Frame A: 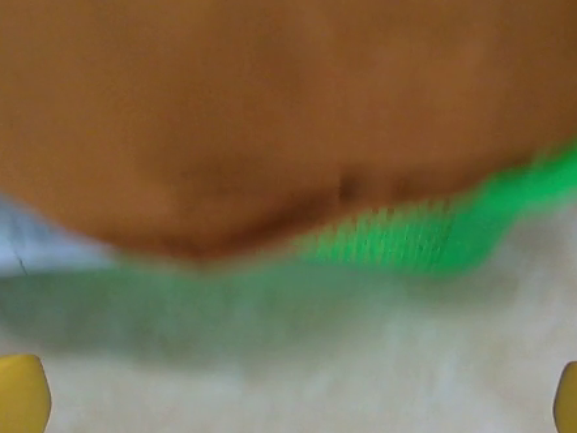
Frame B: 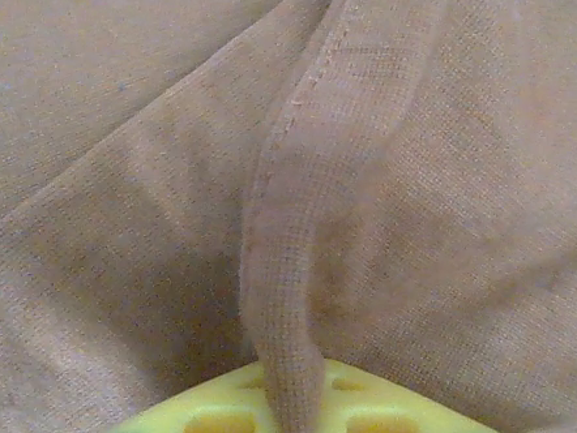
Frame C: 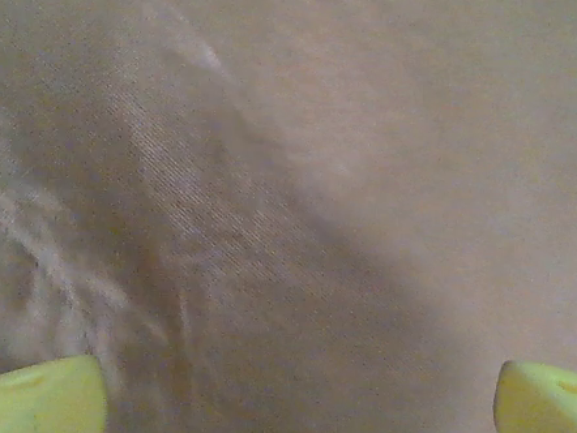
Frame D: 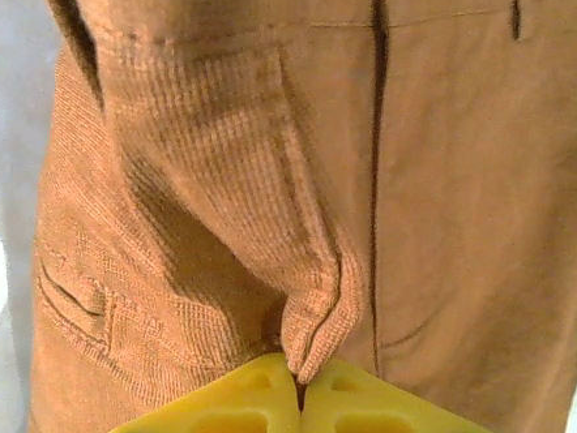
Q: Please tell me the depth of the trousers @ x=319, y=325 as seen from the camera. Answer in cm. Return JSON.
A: {"value_cm": 8.5}
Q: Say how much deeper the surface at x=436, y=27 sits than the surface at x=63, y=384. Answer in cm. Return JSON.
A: {"value_cm": 6.5}
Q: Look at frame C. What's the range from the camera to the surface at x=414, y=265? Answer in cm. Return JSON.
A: {"value_cm": 17.0}
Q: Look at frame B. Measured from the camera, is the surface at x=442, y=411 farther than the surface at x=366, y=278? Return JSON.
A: {"value": false}
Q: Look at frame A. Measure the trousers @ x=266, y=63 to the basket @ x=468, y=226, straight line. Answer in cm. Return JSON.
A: {"value_cm": 12.5}
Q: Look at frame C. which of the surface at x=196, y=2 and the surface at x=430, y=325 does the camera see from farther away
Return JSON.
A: {"value": "surface at x=430, y=325"}
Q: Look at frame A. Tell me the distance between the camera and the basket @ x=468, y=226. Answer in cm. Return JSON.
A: {"value_cm": 24.3}
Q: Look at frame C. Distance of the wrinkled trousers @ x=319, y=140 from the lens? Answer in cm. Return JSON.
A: {"value_cm": 15.7}
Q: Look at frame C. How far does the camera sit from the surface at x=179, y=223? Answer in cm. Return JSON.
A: {"value_cm": 14.5}
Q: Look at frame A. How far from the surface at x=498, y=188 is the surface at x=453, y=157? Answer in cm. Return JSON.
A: {"value_cm": 3.4}
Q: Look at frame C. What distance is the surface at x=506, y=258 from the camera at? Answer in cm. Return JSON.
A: {"value_cm": 18.3}
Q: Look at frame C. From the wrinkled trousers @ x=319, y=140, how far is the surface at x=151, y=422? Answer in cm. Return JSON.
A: {"value_cm": 9.5}
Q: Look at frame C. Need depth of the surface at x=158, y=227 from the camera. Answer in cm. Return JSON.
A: {"value_cm": 14.3}
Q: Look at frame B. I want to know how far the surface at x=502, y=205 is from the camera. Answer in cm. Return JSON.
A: {"value_cm": 10.4}
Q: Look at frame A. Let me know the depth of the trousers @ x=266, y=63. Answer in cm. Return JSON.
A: {"value_cm": 18.8}
